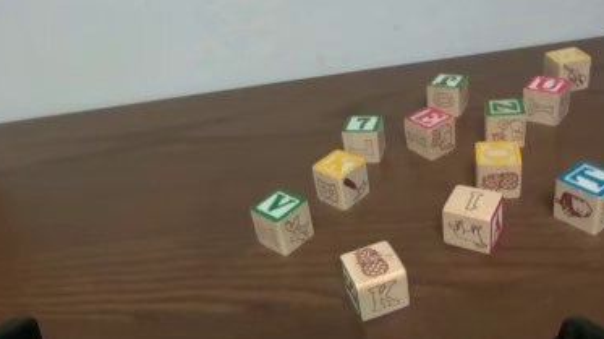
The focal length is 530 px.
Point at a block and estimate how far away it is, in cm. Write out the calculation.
Location: (374, 268)
Edges: (365, 246), (387, 312)
Size in the image = √((387 − 365)² + (312 − 246)²) = 70 px
True size ≈ 4.0 cm
Distance from the camera = focal length × true size ÷ size in the image = 530 × 4.0 ÷ 70 = 30.3 cm
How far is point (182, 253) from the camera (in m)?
0.392
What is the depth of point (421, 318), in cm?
30.1
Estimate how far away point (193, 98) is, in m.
0.645
